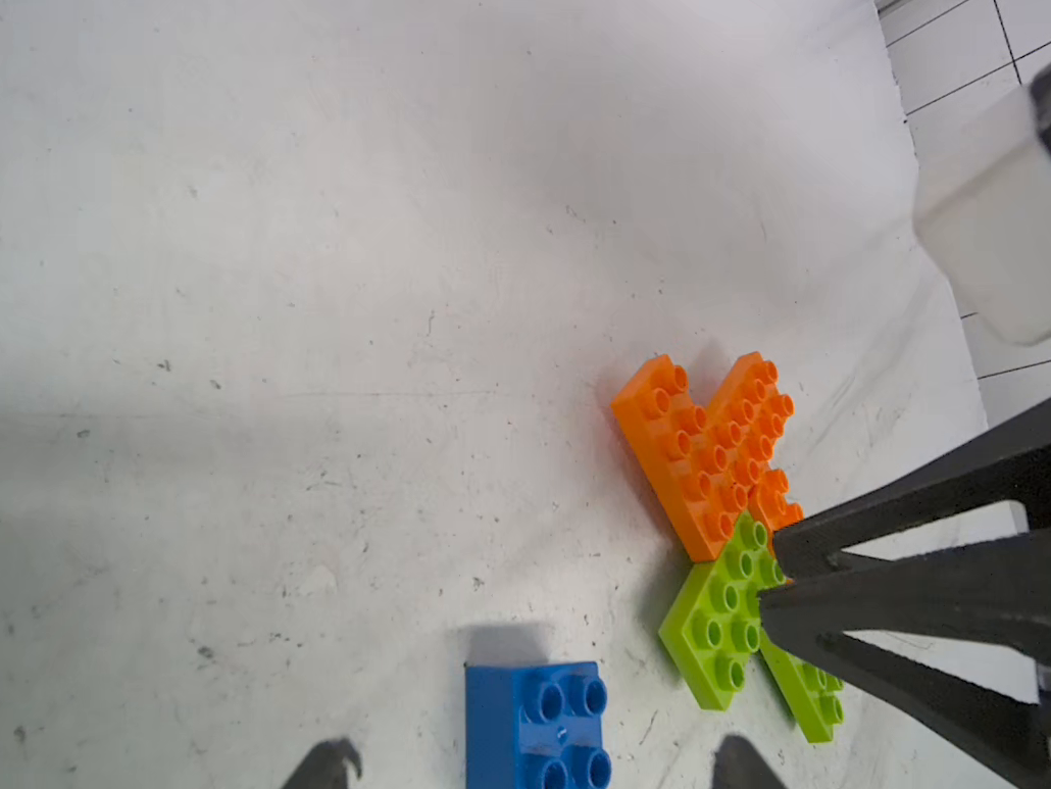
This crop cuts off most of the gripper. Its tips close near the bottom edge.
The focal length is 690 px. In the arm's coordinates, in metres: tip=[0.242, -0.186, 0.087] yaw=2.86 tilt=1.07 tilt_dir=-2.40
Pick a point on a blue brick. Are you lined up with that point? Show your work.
Blue brick: at (535, 758)
Spot straight below the gripper: (257, 731)
Offset right in the image ≈ 0.062 m
Offset up in the image ≈ -0.008 m
Image right, in the arm's axes = (cos(yaw), sin(yaw)) = (cos(2.86), sin(2.86)) = (-0.961, 0.278)
Image up, in the arm's axes = (-sin(yaw), cos(yaw)) = (-0.278, -0.961)
Move = offset right * image right + offset up * image up = 0.062 * (-0.961, 0.278) + (-0.008) * (-0.278, -0.961) = (-0.057, 0.025) m
New position = tip + move = (0.242, -0.186) + (-0.057, 0.025) = (0.185, -0.161) m
Distance to move = sqrt((-0.057)^2 + 0.025^2) = 0.062 m
Lined up (within 0.02 m)? 0.062 >= 0.02, so no
